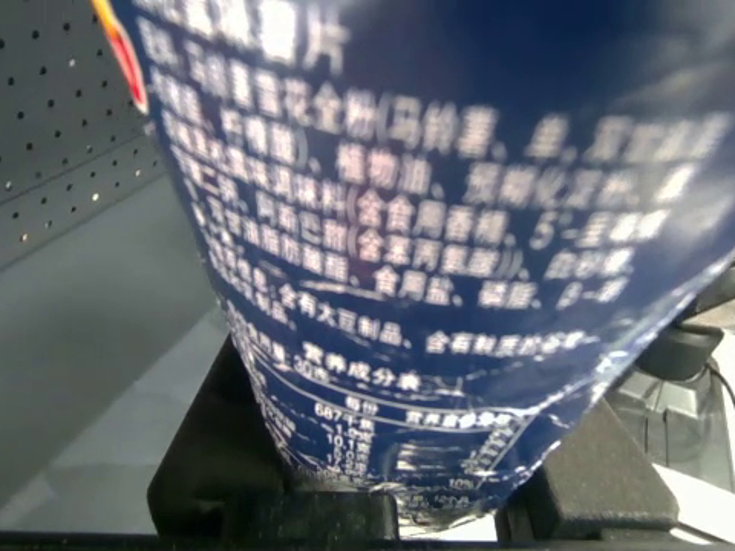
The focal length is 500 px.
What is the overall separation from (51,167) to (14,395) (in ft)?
0.590

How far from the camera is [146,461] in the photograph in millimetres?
294

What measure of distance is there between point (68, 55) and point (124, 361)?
222mm

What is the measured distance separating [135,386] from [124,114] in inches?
9.42

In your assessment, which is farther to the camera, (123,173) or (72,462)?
(123,173)

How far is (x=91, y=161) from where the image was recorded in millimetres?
412

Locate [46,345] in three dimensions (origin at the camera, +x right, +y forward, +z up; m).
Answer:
(-0.223, 0.335, -0.049)

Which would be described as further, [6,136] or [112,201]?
[112,201]

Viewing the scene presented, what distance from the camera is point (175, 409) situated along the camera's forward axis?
32.7 cm

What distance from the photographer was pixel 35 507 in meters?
0.260

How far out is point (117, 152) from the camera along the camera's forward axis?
1.427ft

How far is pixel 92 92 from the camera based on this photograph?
0.380m

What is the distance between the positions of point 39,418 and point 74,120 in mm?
226

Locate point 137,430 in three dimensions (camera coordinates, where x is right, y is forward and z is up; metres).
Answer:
(-0.146, 0.308, -0.099)

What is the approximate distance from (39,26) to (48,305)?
0.192 metres

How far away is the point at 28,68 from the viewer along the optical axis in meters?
0.323

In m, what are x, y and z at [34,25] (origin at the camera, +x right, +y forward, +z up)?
(-0.216, 0.313, 0.163)

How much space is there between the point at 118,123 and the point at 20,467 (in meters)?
0.283

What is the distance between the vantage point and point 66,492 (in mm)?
269

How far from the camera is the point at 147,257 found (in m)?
0.420
